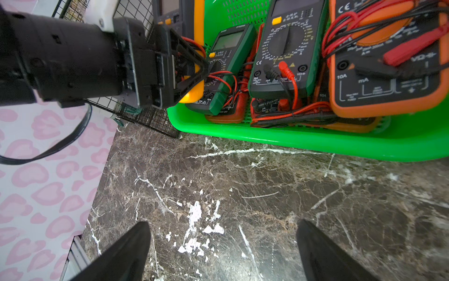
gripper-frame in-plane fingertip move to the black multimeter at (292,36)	88 millimetres to the right, 109 millimetres up.
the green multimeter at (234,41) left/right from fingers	19 millimetres to the right.
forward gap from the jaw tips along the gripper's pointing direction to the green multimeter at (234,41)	267 millimetres.
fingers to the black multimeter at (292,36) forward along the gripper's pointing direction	176 millimetres.
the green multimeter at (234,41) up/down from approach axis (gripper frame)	111 millimetres up.
